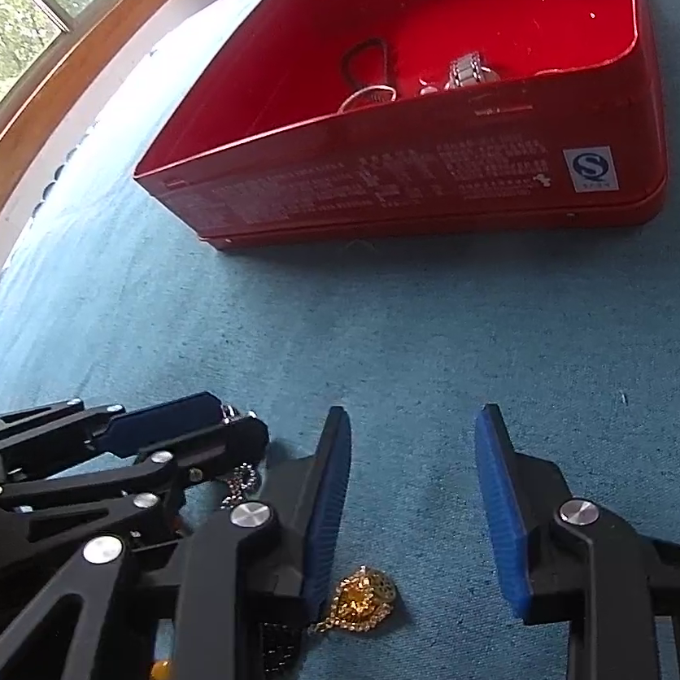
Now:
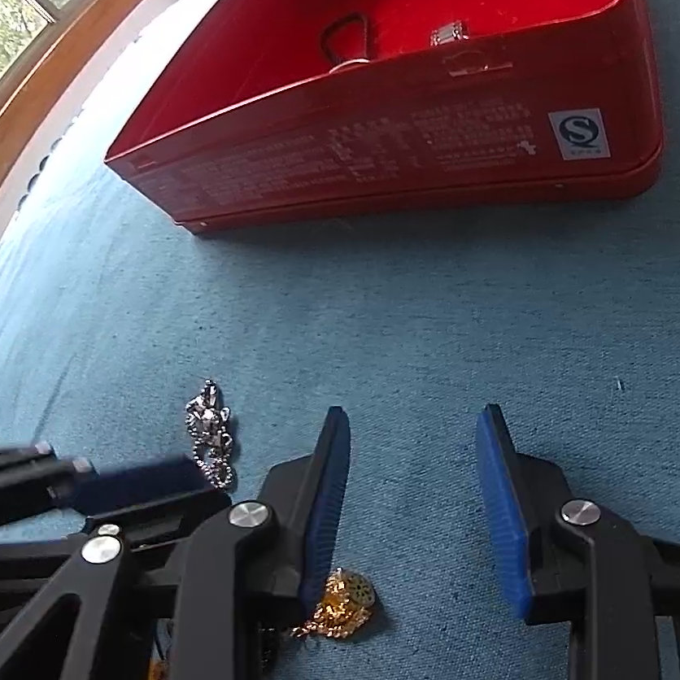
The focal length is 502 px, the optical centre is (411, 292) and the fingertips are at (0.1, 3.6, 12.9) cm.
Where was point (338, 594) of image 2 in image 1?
[362, 590]
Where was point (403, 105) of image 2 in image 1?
[429, 139]
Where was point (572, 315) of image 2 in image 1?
[581, 335]
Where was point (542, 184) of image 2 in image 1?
[556, 213]
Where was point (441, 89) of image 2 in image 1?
[465, 125]
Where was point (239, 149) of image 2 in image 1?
[269, 172]
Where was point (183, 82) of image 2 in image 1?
[208, 103]
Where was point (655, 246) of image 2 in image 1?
[658, 271]
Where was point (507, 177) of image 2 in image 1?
[523, 206]
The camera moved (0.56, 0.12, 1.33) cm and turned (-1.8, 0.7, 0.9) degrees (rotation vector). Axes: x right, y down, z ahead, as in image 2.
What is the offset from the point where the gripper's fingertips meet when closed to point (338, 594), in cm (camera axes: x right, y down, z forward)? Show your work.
Match in image 1: (362, 590)
Lens distortion: large, but it mostly cancels out here
With the camera's turn undone = (362, 590) rotated by (1.8, -0.7, -0.9) degrees = (361, 570)
Shift in y = 570 - 594 = -24 px
Pixels from centre = 570 - 292 = 278 px
Depth = (focal length × move down - pixels from centre × move ahead) / shift = (502 × 0.12 - 278 × 1.33) / (-24) = (60.24 - 369.74) / (-24) = -309.5 / (-24) = 12.9 cm
Right of the camera ≈ -2.2 cm
Down from the camera ≈ 9.0 cm
Offset = (right, down, depth) - fingertips = (-2.2, 9.0, 12.9) - (0.1, 3.6, 12.9) = (-2.3, 5.4, 0.0) cm
Between the fingers? no
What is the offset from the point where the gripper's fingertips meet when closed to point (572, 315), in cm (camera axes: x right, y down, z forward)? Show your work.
Match in image 1: (581, 335)
Lens distortion: small
With the camera's turn undone = (581, 335) rotated by (1.8, -0.7, -0.9) degrees = (574, 316)
Shift in x = 574 - 572 = 2 px, too small to triangulate
Depth by eye ≈ 14.2 cm
Right of the camera ≈ 4.7 cm
Down from the camera ≈ 0.7 cm
Offset = (right, down, depth) - fingertips = (4.7, 0.7, 14.2) - (0.1, 3.6, 12.9) = (4.6, -2.9, 1.3) cm
Between the fingers? no
